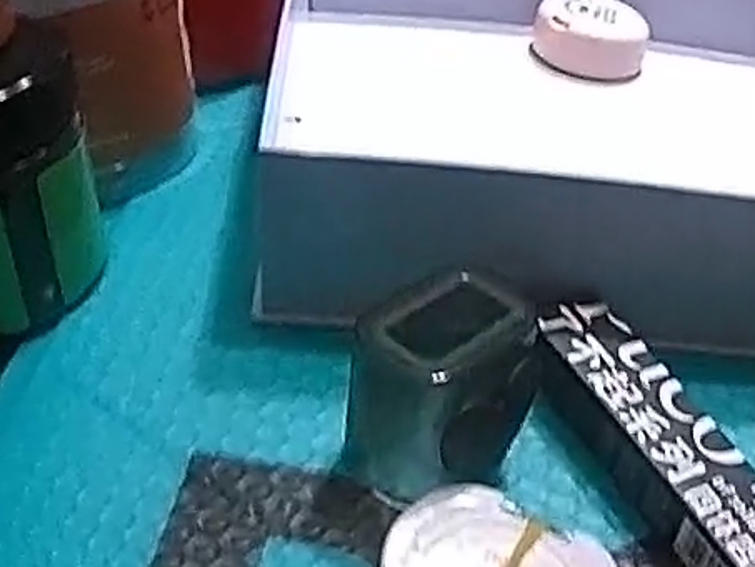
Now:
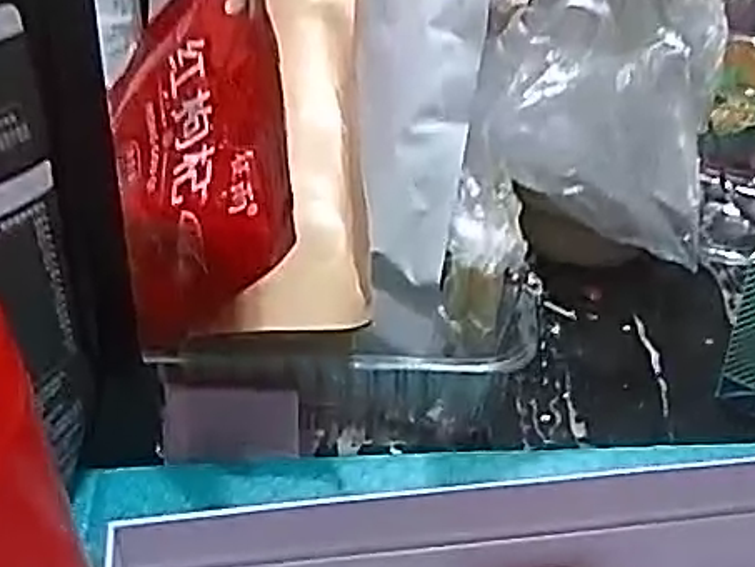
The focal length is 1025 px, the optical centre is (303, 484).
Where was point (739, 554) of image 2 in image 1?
[720, 25]
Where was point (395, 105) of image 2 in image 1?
out of view
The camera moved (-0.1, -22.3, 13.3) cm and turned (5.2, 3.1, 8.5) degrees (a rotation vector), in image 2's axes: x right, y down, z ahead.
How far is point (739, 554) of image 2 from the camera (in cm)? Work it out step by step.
Match in image 1: (720, 25)
Lens distortion: too large to triangulate
Depth: about 31.1 cm
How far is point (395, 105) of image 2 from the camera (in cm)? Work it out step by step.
Match in image 1: out of view, so can't triangulate
Depth: about 34.9 cm
